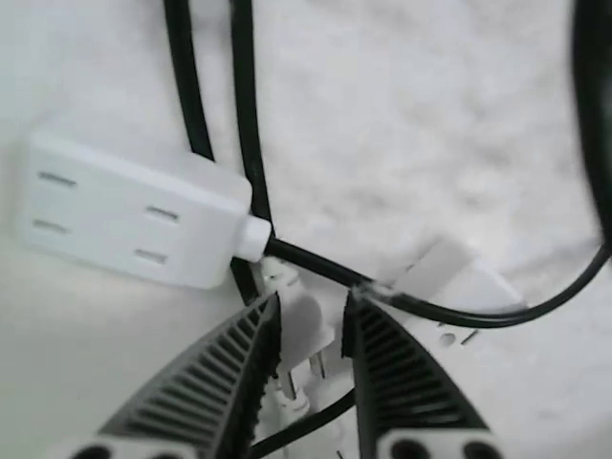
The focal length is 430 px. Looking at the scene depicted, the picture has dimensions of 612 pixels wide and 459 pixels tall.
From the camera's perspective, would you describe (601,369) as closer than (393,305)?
No

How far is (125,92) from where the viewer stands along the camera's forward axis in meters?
0.122

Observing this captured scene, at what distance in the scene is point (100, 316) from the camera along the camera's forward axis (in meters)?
0.153

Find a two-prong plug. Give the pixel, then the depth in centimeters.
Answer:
(298, 330), 14.5 centimeters

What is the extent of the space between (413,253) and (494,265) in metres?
0.034

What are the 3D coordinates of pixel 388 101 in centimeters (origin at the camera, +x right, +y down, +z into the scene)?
(2.5, -4.0, 13.3)

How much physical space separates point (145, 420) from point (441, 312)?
91mm

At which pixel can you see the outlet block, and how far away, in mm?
(135, 211), 116 mm

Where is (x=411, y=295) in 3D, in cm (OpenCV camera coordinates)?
(3.5, 2.1, 14.2)

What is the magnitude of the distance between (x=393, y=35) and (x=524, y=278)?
0.107 metres

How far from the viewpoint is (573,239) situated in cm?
16.6

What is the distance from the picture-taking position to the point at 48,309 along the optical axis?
0.150 meters

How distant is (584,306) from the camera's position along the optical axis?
18.1cm

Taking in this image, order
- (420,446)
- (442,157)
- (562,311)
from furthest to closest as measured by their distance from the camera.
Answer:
1. (562,311)
2. (442,157)
3. (420,446)

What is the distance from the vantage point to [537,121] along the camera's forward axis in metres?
0.143

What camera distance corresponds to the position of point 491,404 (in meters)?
0.192

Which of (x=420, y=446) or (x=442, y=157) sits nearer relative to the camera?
(x=420, y=446)

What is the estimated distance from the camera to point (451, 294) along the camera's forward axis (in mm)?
137

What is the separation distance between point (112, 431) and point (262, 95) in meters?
0.093
